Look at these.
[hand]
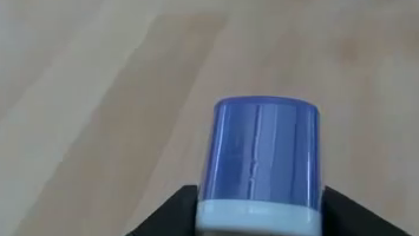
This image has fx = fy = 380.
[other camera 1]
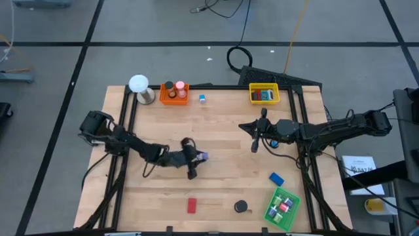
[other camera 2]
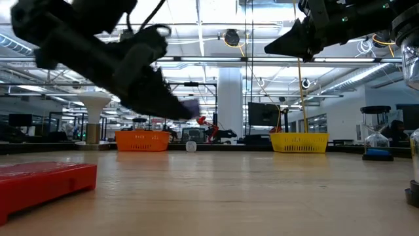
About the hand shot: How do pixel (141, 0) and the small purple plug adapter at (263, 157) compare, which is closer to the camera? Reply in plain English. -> the small purple plug adapter at (263, 157)
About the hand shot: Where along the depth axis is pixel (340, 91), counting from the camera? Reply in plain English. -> Somewhere near 225 millimetres.
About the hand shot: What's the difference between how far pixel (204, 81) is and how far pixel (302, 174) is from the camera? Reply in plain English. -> Roughly 149 millimetres farther from the camera.
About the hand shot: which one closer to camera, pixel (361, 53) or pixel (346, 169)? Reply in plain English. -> Pixel (346, 169) is the nearer one.
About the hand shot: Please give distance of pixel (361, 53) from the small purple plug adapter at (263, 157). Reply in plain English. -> Roughly 192 millimetres in a straight line.
